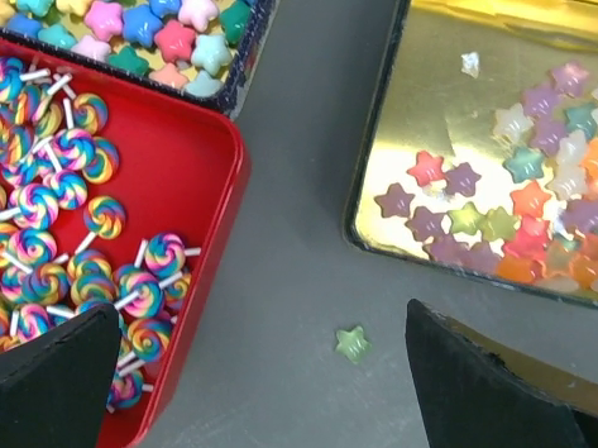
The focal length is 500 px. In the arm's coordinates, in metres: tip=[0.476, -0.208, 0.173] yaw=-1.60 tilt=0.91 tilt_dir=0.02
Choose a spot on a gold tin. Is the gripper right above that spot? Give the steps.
Gold tin: pixel (532, 9)
Going straight down, the gripper lands at: (279, 291)
Gap right in the picture ≈ 0.147 m
Gap up in the picture ≈ 0.163 m
Picture right, in the arm's axes = (cos(yaw), sin(yaw)) = (cos(-1.60), sin(-1.60)) = (-0.029, -1.000)
Picture up, in the arm's axes = (-sin(yaw), cos(yaw)) = (1.000, -0.029)
Move = gap right × picture right + gap up × picture up = 0.147 × (-0.029, -1.000) + 0.163 × (1.000, -0.029) = (0.159, -0.152) m
Goal = tip + move = (0.476, -0.208) + (0.159, -0.152) = (0.635, -0.360) m
Length of the move = √(0.159² + (-0.152)²) = 0.220 m
Lined up (within 0.02 m)? 0.220 ≥ 0.02, so no
